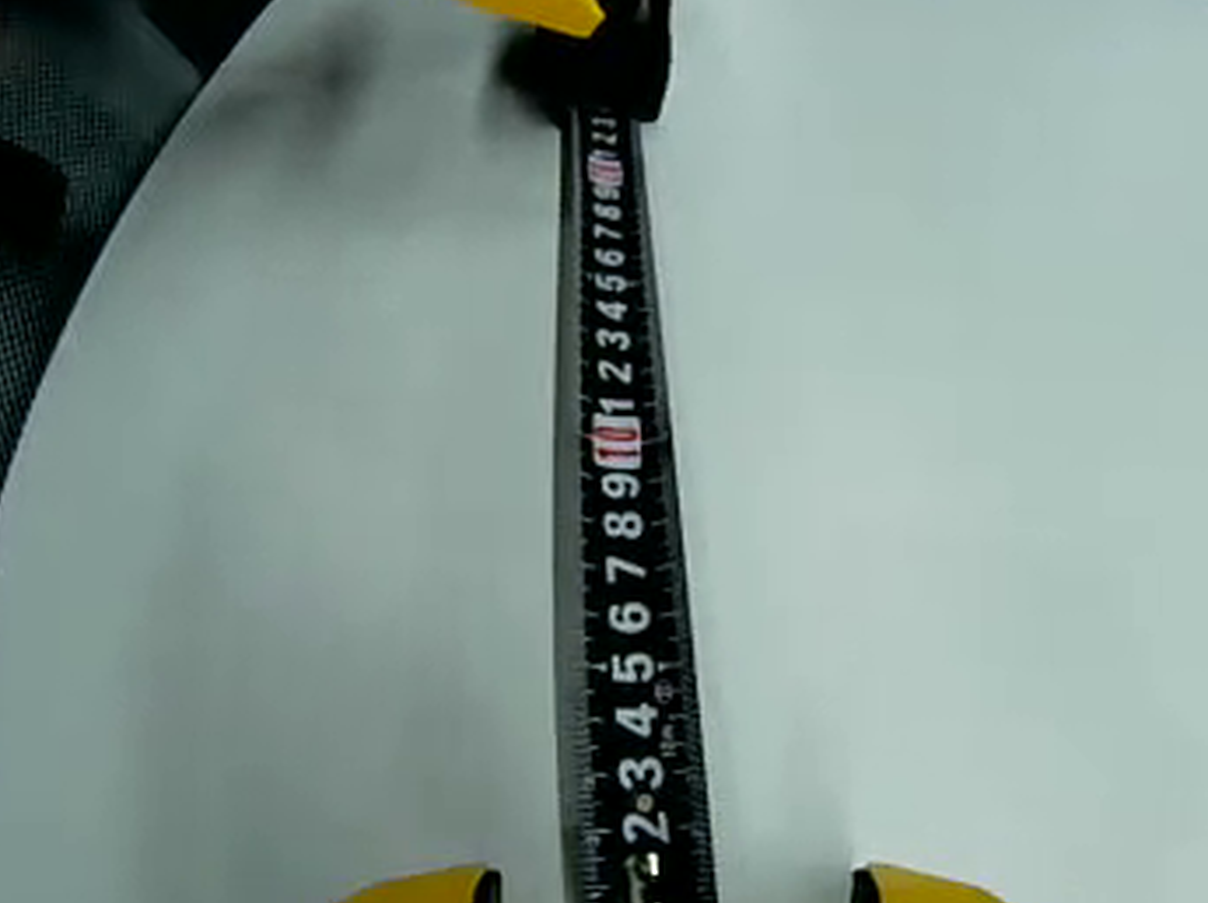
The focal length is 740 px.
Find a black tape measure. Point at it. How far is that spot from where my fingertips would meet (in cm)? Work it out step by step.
Where the fingertips would meet: at (703, 848), depth ≈ 12.5 cm
Black tape measure: at (635, 768), depth ≈ 13.2 cm
Forward = object depth - fingertip depth = 13.2 - 12.5 = 0.7 cm
Right of the fingertips ≈ -1.2 cm
Down from the fingertips ≈ -1.4 cm
Straight-line distance = √(forward² + right² + down²) = √(0.7² + (-1.2)² + (-1.4)²) = 2.0 cm
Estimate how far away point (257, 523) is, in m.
0.16
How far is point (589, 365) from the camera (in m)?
0.18
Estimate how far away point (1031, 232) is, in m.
0.22
